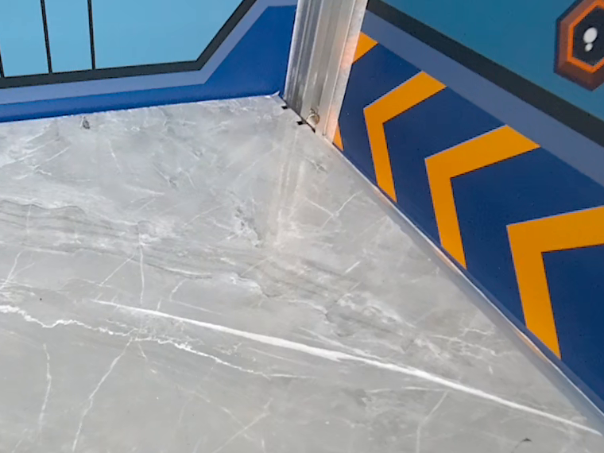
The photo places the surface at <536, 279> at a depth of 36.6cm.
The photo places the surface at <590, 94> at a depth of 33.4cm.
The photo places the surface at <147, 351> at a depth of 23.3cm.
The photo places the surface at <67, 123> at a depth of 38.8cm.
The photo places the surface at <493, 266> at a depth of 39.3cm.
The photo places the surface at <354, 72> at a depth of 50.0cm.
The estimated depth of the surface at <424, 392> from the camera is 25.1cm.
